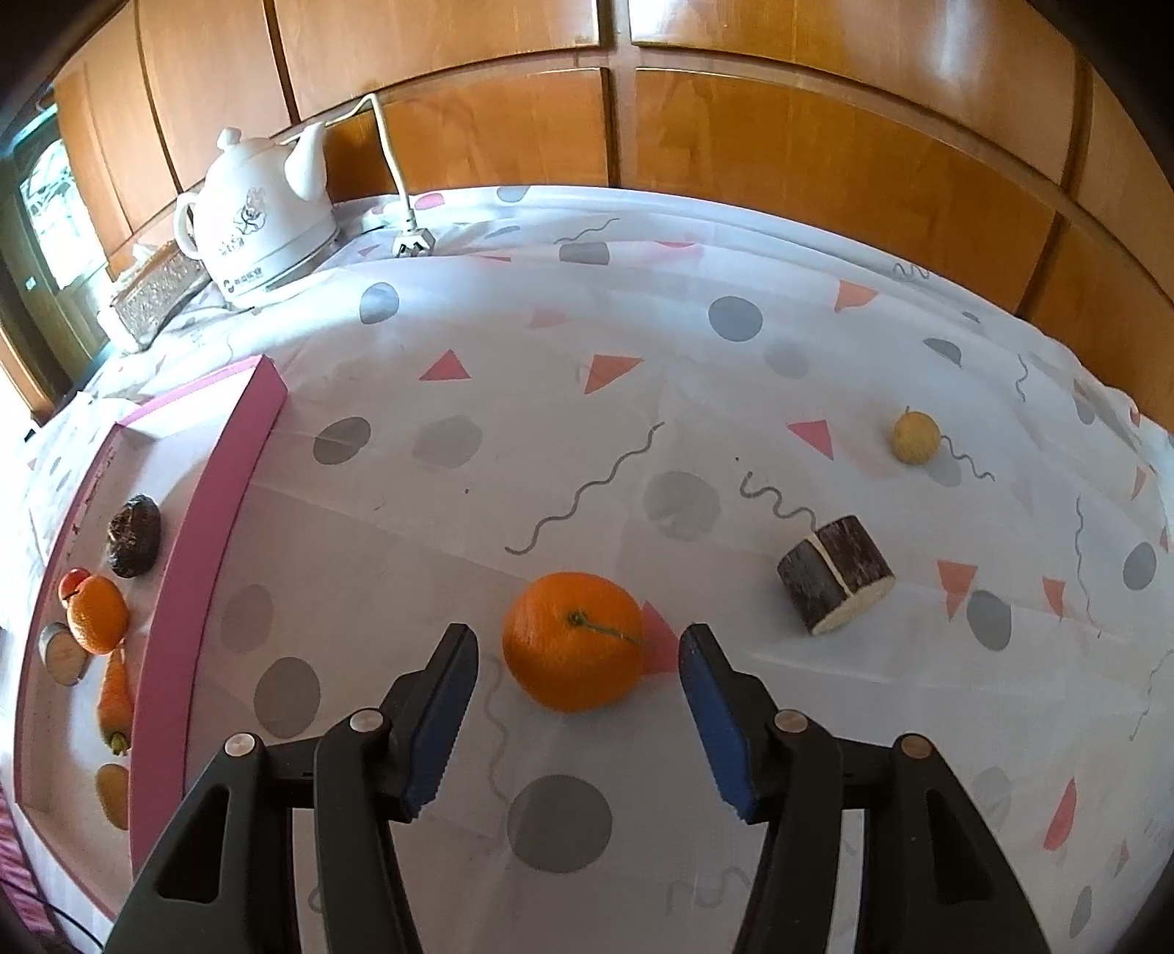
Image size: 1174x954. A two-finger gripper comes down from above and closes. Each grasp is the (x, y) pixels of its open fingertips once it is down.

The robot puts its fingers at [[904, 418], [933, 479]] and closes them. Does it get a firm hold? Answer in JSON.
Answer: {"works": true}

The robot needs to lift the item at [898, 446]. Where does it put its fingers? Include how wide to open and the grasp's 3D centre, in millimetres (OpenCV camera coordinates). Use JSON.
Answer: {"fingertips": [[875, 417], [944, 477]], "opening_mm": 47, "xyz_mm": [164, -32, 176]}

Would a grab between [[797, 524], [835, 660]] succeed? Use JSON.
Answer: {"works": true}

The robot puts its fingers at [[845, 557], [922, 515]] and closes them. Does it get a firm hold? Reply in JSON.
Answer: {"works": false, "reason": "finger_hits_object"}

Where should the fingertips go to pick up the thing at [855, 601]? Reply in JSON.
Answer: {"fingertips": [[787, 515], [857, 667]]}

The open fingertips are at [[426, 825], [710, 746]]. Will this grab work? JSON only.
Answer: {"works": false, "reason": "misses"}

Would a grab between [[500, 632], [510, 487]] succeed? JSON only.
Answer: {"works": false, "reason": "finger_hits_object"}

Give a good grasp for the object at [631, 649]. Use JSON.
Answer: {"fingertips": [[473, 663], [674, 634]]}

